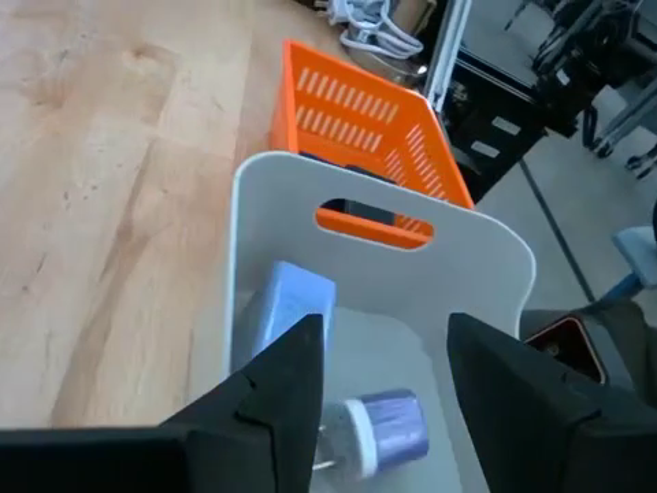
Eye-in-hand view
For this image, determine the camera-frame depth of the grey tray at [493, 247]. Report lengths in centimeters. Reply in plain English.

The camera sees the grey tray at [493, 247] at a depth of 19.0 cm.

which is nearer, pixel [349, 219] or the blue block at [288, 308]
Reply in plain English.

Out of pixel [349, 219] and the blue block at [288, 308], closest to the camera is the blue block at [288, 308].

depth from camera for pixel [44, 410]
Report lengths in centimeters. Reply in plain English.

Relative to the camera, pixel [44, 410] sits at a depth of 15.2 cm.

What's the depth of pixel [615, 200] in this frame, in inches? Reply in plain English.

Relative to the camera, pixel [615, 200] sits at a depth of 122.4 in.

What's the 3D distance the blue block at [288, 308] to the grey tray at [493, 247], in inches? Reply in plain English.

Going straight from the blue block at [288, 308] to the grey tray at [493, 247] covers 3.7 in.

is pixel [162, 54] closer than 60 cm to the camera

Yes

